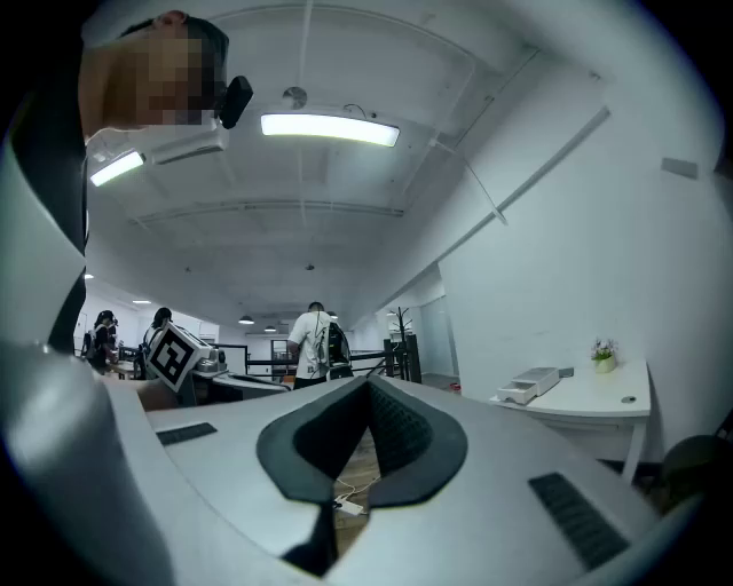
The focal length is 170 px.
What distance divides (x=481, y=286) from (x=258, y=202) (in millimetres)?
3409

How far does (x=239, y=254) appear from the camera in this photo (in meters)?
3.856

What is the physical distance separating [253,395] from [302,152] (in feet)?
8.822

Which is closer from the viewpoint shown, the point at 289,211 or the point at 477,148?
the point at 477,148

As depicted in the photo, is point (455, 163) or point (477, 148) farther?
point (455, 163)

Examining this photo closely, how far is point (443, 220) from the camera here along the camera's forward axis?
202.0 centimetres

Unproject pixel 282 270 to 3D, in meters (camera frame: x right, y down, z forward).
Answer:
(-2.593, -0.587, 4.873)

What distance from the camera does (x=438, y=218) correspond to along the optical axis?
6.987 feet

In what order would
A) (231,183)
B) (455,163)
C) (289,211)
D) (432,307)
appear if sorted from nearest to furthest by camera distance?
(455,163), (231,183), (289,211), (432,307)

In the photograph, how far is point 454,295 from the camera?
196.5 cm

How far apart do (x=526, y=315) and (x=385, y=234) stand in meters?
3.297

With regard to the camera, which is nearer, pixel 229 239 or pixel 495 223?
pixel 495 223

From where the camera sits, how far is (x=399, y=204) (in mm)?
2882

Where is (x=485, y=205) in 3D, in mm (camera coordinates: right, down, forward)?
(1133, -823, 1389)

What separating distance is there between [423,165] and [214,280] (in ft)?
21.968

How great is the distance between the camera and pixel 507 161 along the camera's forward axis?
3.434 ft

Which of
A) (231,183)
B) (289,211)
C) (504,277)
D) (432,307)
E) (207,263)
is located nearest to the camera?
(504,277)

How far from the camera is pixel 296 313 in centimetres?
621.8

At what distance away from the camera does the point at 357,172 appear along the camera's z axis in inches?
88.96

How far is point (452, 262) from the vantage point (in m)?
1.973

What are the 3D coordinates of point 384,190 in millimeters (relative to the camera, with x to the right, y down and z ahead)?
(263, -1643, 2605)

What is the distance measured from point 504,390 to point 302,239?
417.1cm

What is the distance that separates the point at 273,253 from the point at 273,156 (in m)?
2.711
